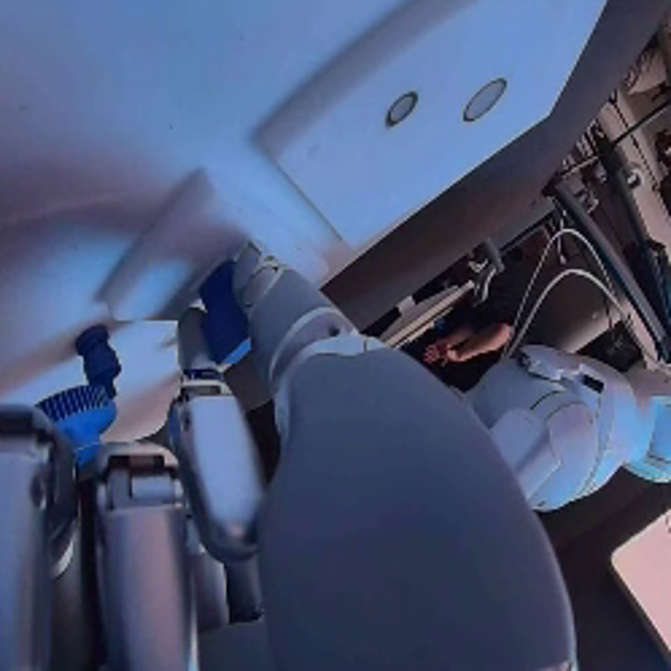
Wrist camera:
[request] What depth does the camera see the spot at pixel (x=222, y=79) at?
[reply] 76 millimeters.
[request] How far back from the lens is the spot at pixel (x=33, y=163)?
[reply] 56 millimeters.
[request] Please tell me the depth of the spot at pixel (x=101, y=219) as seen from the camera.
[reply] 82 millimeters.
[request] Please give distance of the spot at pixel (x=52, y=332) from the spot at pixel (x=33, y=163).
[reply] 62 millimeters.
